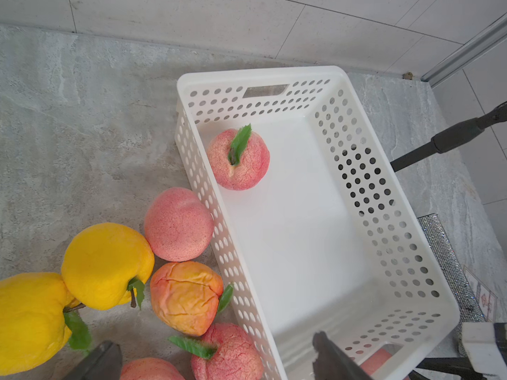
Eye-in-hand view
am i left of the white perforated basket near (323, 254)
=> yes
How far to the left or right of where the gripper is pointing is the pink peach near (177, 220)?
=> Probably 3.7cm to the left.
Do I correct left or right to get aligned with the orange peach near (187, 287)?
=> Left for the orange peach near (187, 287).
What distance along the pointing axis separates the jaws from the pink peach near (177, 220)?
=> 11.9cm forward.
How much further along its pointing direction must the tool tip go to reach the level of the orange peach near (187, 287)?
=> Roughly 10.0cm ahead of the tips.
